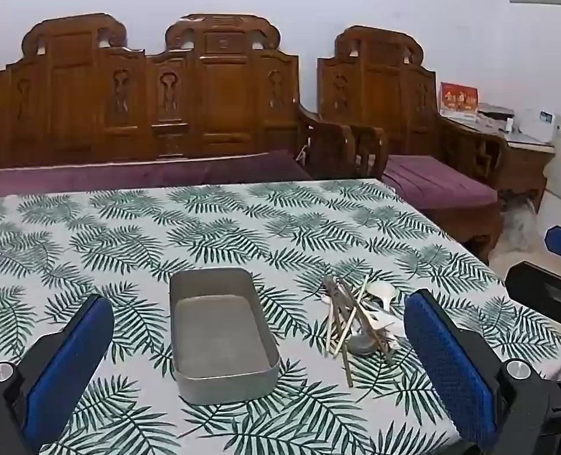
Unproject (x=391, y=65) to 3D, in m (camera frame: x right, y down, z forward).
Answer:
(0.589, -0.828, 1.667)

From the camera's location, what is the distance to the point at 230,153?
157.3cm

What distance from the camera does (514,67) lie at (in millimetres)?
1710

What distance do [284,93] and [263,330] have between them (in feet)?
4.365

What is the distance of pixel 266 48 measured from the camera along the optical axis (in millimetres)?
1505

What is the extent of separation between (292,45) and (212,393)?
158.5 cm

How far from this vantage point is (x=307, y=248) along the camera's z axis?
0.715 metres

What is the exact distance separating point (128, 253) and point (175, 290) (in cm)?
18.7

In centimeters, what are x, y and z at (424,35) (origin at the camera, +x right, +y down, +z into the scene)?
(81.5, -103.7, 166.7)

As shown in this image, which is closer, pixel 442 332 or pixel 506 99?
pixel 442 332

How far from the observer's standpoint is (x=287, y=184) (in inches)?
40.03

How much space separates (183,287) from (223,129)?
113.7cm

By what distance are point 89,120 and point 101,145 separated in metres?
0.126

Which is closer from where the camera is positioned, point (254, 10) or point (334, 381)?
point (334, 381)

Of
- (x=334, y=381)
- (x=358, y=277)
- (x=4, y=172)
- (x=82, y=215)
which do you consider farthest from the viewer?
(x=4, y=172)

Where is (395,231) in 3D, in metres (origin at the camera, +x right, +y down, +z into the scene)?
(0.265, 0.011, 0.805)

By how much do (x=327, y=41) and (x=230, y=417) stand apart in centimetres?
167.8

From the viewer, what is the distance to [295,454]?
0.333 m

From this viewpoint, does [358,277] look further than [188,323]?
Yes

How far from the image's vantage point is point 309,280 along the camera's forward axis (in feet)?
2.049

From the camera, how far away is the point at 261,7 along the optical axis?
143.7 cm

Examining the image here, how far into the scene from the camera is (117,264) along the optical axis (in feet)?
2.002

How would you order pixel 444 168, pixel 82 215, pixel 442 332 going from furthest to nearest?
1. pixel 444 168
2. pixel 82 215
3. pixel 442 332
